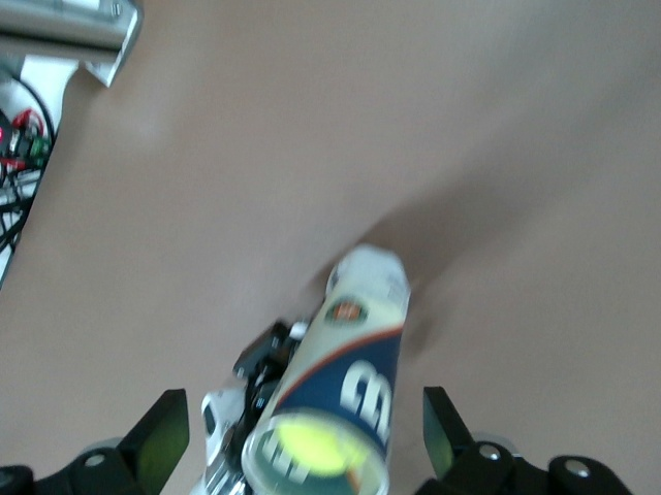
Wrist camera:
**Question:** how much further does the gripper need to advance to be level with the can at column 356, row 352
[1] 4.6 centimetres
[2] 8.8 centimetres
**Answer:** [2]

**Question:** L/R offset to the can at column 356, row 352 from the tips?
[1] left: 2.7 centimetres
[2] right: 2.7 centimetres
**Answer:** [2]

